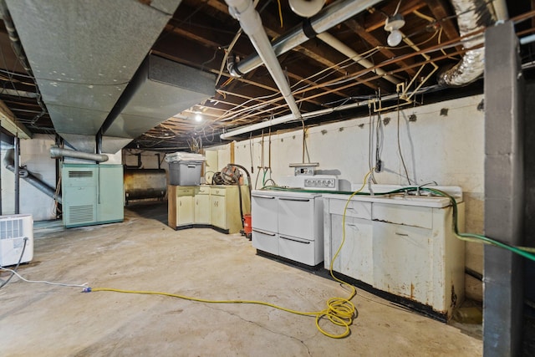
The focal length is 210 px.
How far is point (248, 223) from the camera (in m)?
3.924
